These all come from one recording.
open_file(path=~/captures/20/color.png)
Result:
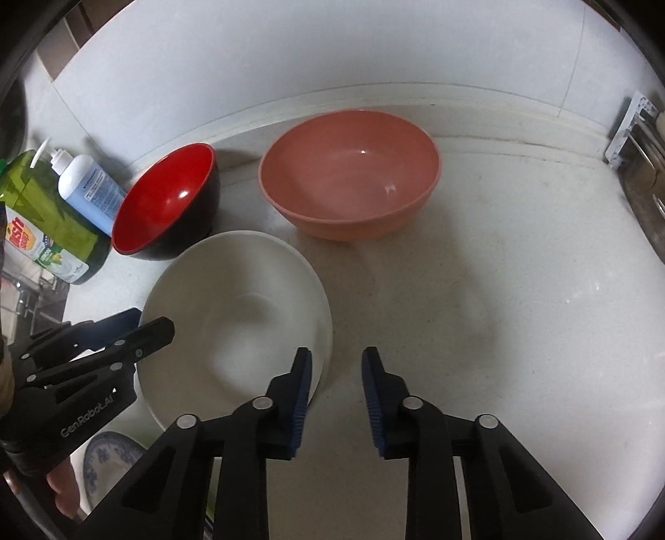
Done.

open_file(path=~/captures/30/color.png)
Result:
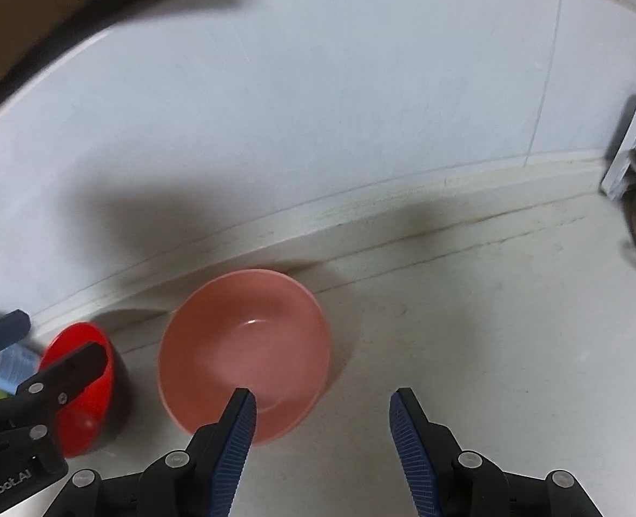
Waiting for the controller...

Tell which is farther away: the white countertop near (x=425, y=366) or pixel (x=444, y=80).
white countertop near (x=425, y=366)

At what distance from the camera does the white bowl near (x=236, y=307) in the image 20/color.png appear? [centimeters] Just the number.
17.2

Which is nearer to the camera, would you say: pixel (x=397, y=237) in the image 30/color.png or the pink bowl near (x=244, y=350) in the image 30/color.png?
pink bowl near (x=244, y=350) in the image 30/color.png

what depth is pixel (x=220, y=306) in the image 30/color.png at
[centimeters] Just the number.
24.5

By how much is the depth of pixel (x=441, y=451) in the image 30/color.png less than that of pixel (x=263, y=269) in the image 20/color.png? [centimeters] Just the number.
7.8

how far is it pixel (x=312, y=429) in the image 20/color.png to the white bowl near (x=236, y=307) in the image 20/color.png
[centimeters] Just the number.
9.8

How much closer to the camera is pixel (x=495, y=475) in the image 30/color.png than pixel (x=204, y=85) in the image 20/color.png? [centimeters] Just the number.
10.1

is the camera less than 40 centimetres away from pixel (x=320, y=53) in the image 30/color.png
yep

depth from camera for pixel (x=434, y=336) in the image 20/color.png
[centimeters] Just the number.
15.1

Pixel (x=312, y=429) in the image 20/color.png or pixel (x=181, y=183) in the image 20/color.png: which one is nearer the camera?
pixel (x=312, y=429) in the image 20/color.png

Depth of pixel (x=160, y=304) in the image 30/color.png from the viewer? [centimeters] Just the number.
28.6

